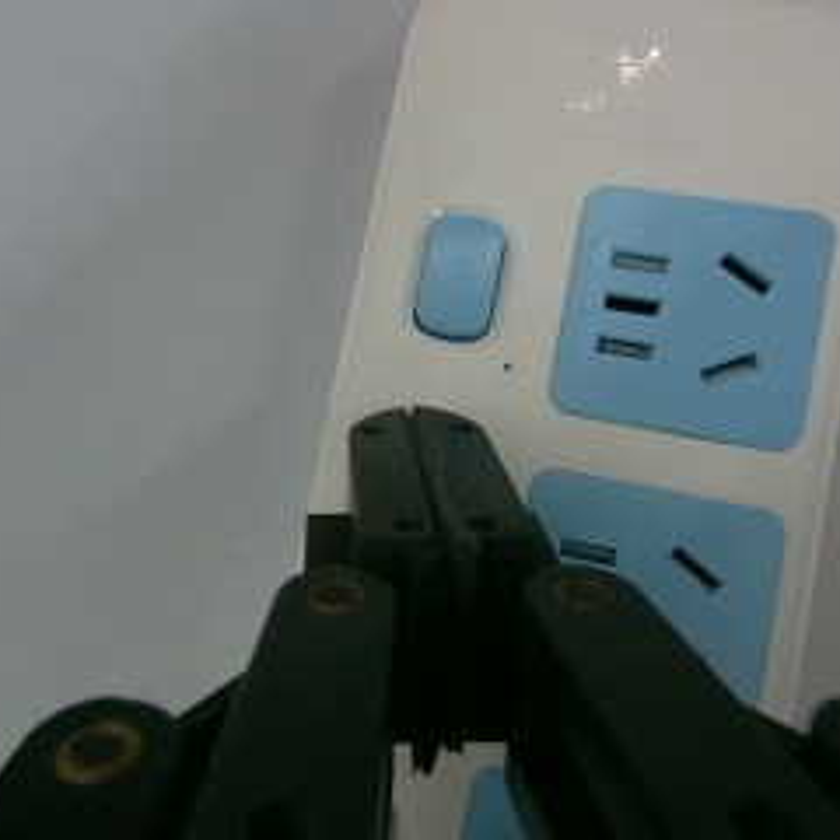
Side to side, the width of the blue button at x=456, y=278 is about 1.2 cm.
Straight-line distance, the blue button at x=456, y=278 to the strip at x=663, y=159: 3.5 cm.
From one end to the other, the blue button at x=456, y=278 is roughly 1.9 cm.
